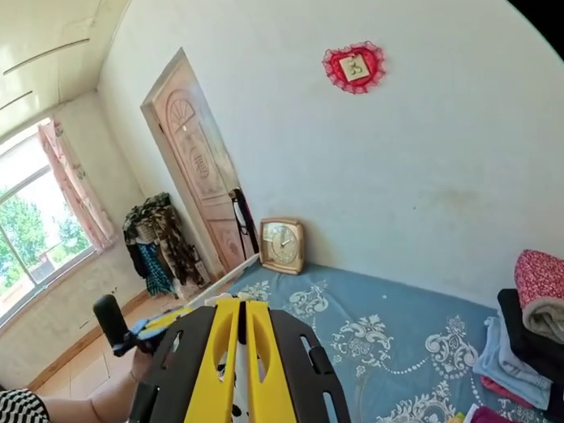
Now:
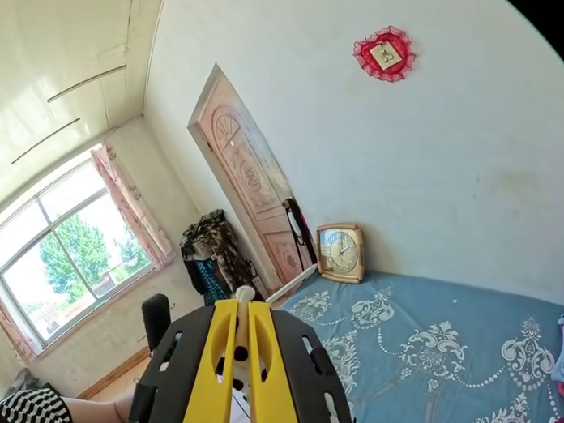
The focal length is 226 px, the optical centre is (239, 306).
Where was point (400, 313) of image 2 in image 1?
[334, 304]
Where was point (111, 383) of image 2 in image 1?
[54, 374]
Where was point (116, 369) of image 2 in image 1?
[58, 359]
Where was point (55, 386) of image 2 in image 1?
[0, 380]
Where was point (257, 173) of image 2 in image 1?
[206, 160]
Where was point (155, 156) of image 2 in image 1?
[104, 134]
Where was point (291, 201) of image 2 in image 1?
[237, 191]
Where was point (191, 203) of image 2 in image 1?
[136, 184]
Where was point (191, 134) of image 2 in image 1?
[144, 114]
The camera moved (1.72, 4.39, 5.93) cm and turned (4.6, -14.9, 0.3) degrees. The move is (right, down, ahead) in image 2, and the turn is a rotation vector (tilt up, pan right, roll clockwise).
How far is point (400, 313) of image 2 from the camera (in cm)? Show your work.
Same point in image 1: (334, 304)
Lens distortion: too large to triangulate
Depth ≈ 93.6 cm
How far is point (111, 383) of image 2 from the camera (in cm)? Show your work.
Same point in image 1: (54, 374)
Lens distortion: too large to triangulate
Depth ≈ 338.1 cm
